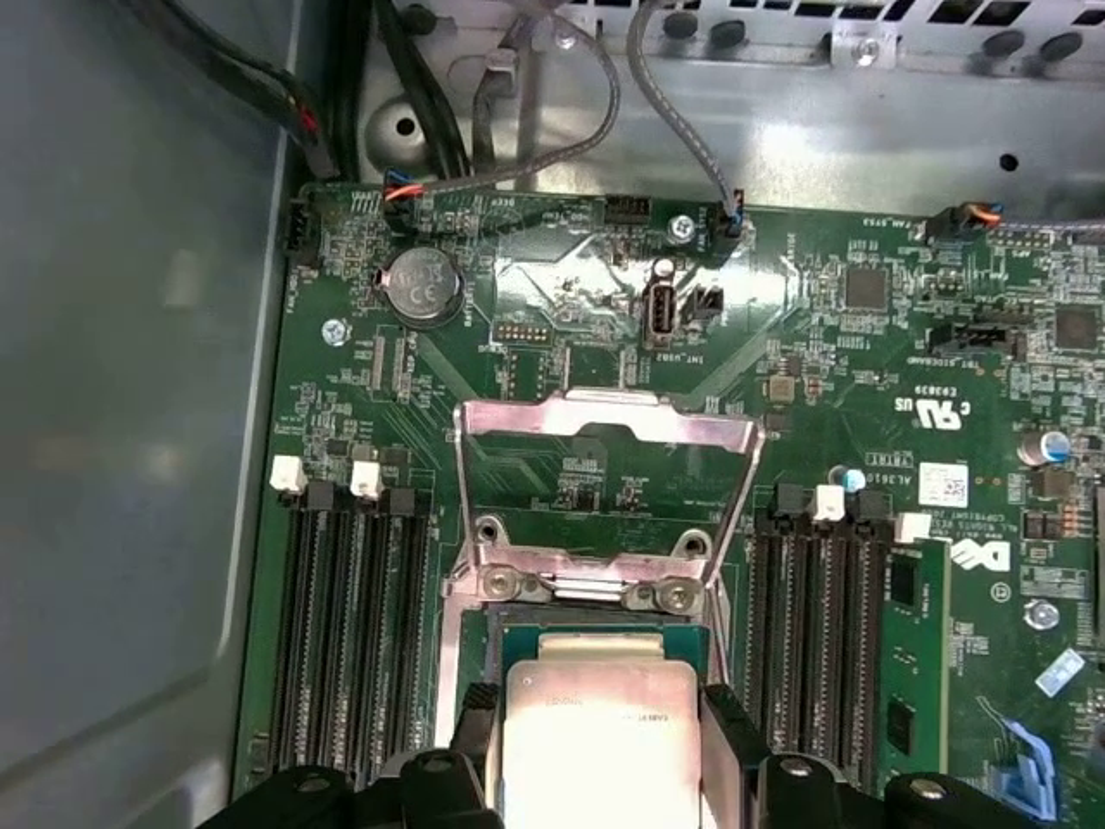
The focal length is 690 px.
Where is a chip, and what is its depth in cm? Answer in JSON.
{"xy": [1076, 320], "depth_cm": 18.6}
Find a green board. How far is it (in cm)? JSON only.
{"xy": [822, 349], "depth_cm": 18.8}
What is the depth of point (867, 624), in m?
0.176
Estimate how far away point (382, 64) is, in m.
0.216
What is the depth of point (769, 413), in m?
0.187
